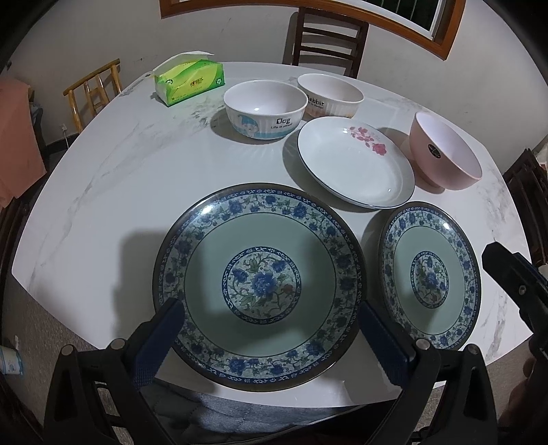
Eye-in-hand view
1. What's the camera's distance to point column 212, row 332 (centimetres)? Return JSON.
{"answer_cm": 16.7}
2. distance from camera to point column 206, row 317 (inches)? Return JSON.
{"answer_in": 6.8}
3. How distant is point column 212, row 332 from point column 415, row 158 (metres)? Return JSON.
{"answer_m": 0.367}
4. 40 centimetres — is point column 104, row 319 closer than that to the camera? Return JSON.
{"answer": true}
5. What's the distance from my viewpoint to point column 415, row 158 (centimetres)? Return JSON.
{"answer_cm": 26.2}
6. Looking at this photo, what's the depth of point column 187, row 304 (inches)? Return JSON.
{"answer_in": 6.9}
